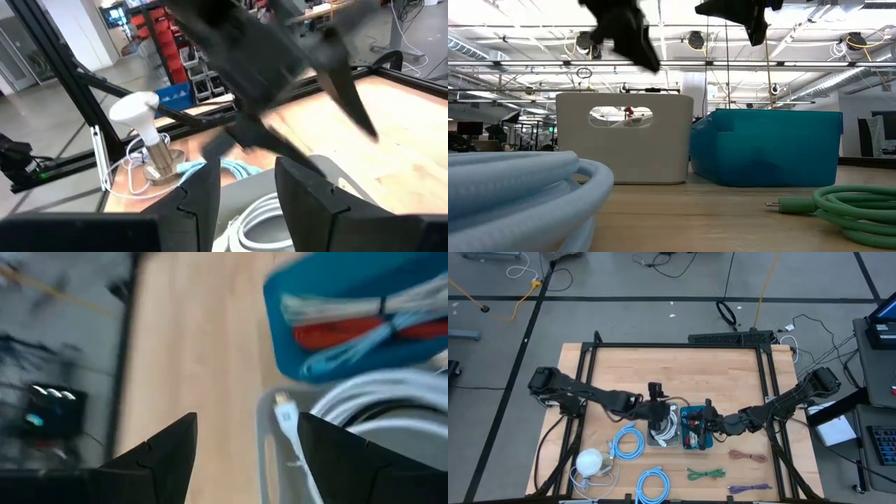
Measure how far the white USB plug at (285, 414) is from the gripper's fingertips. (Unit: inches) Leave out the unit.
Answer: 3.6
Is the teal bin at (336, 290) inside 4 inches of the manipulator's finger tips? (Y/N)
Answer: N
